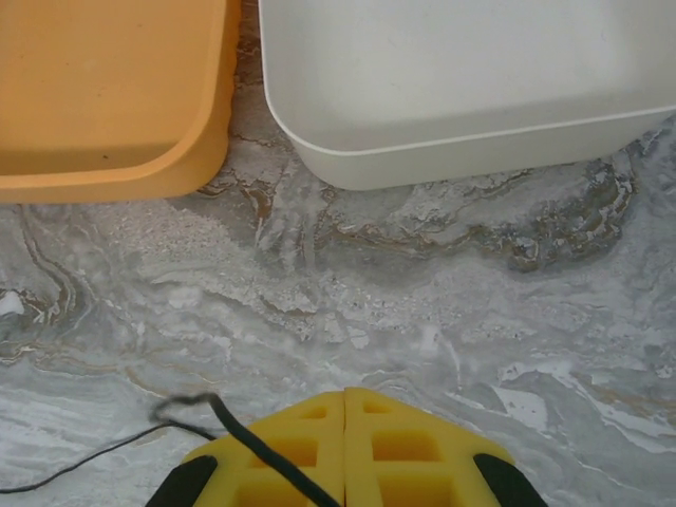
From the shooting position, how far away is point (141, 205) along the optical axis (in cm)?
30.8

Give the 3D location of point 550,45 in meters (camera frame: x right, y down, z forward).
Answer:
(0.159, -0.156, 0.307)

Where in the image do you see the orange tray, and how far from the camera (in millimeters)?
[106,85], 329 millimeters

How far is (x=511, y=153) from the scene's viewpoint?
9.56 inches

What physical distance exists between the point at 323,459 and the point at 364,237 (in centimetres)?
22.9

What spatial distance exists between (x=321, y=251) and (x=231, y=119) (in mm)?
128

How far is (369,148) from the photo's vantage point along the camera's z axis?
0.978 feet

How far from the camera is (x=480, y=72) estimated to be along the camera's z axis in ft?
1.004

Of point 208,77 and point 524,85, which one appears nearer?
point 208,77

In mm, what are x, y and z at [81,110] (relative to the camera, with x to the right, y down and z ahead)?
(-205, -115, 326)

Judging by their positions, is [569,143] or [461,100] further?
[461,100]

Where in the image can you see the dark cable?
(243, 433)

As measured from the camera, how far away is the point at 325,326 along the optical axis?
275 millimetres

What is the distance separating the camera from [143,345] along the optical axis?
11.14 inches

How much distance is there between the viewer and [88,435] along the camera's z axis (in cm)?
27.2

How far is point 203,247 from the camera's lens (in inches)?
11.65

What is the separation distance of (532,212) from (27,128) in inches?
15.36

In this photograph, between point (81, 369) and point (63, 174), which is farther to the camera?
point (81, 369)

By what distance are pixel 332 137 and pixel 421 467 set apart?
0.268 meters
